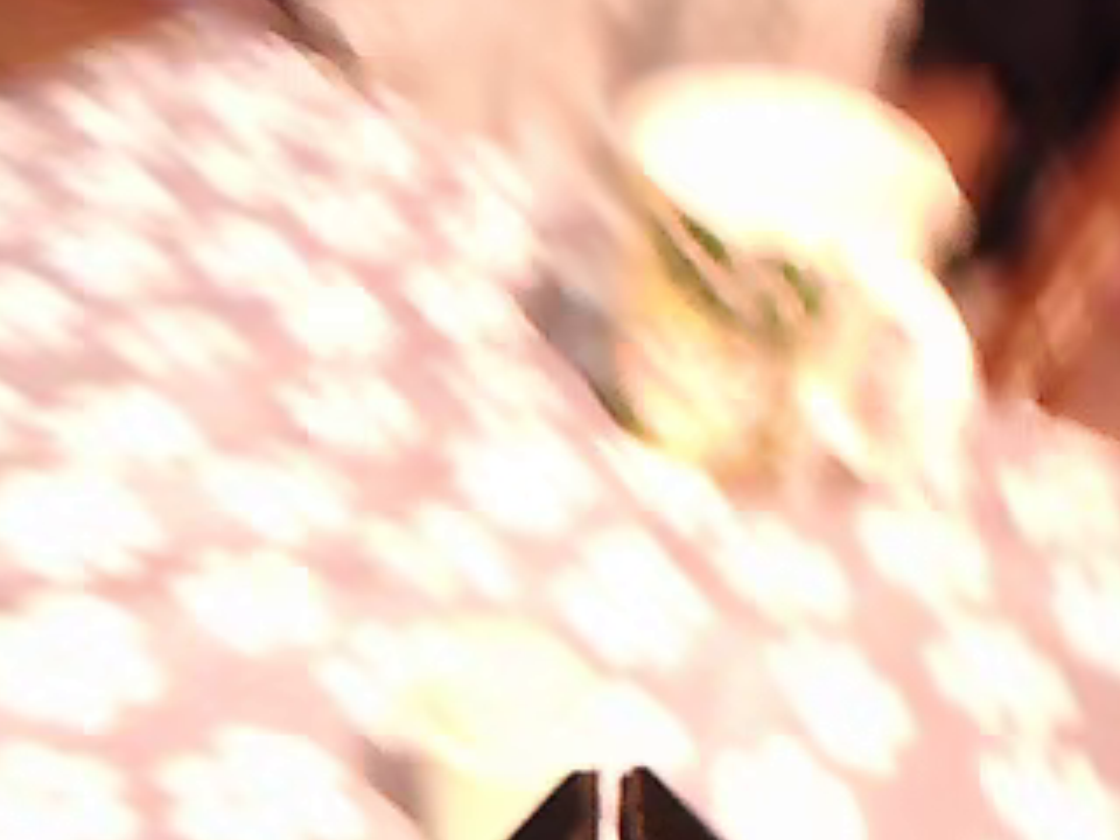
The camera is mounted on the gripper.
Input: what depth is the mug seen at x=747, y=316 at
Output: 0.381 meters
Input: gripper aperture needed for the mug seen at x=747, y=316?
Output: 0.074 meters
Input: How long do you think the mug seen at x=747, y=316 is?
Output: 0.109 meters
